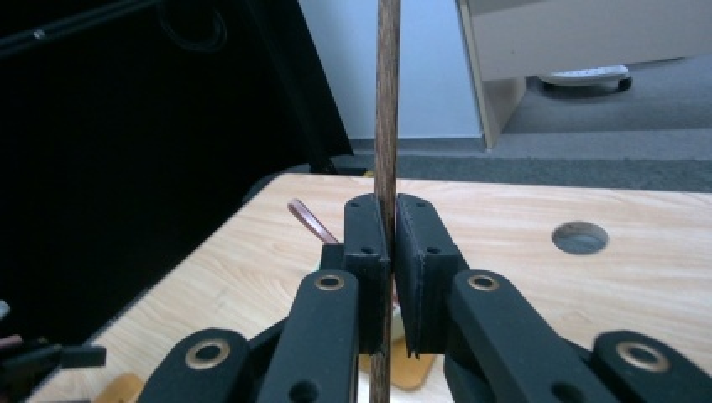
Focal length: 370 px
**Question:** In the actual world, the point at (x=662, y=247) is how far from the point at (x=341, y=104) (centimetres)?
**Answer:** Just about 172.2 centimetres.

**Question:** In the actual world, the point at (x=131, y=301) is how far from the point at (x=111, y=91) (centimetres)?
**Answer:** Just about 78.7 centimetres.

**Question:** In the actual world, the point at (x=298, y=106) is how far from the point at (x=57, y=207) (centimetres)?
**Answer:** Just about 94.1 centimetres.

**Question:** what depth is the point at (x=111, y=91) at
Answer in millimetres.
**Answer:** It's 1222 millimetres away.

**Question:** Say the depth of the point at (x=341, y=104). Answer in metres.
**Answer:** Roughly 1.927 metres from the viewpoint.

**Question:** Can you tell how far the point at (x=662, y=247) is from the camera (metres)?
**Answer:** Somewhere near 0.333 metres.

